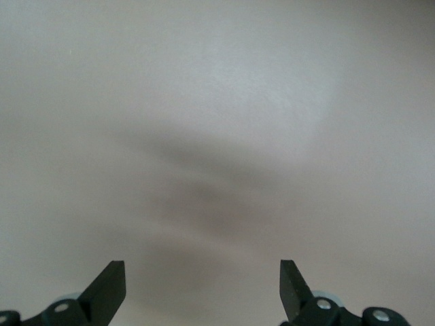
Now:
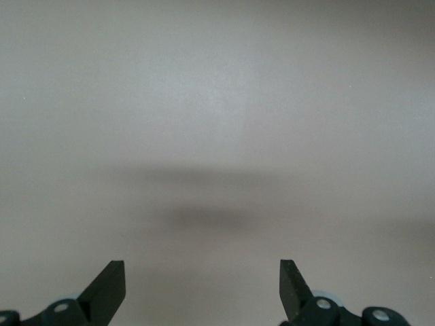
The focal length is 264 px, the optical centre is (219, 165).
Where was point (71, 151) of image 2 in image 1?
[105, 120]
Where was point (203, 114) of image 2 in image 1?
[270, 130]
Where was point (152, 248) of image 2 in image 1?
[157, 256]
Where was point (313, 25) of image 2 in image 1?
out of view
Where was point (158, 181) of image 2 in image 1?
[190, 187]
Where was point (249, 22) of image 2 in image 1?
[367, 39]
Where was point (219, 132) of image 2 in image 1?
[279, 157]
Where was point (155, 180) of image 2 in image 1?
[187, 184]
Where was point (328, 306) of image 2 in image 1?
on the gripper
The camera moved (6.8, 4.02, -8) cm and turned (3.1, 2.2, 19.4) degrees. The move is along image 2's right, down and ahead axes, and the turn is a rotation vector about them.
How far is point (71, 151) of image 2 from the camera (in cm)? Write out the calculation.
Same point in image 1: (105, 120)
Lens distortion: small
Without the rotation = (105, 120) rotated by (-3.1, -2.2, -19.4) degrees = (87, 176)
Shift in y = 176 − 151 = 25 px
Pixels from centre = 176 − 165 = 11 px
Depth = (focal length × move down − pixels from centre × move ahead) ÷ shift = (264 × 4.02 − 11 × (-8)) ÷ 25 = (1061.28 − (-88)) ÷ 25 = 1149.28 ÷ 25 = 46.0 cm
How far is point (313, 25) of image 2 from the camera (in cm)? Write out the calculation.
Same point in image 1: out of view, so can't triangulate
Depth ≈ 44.6 cm
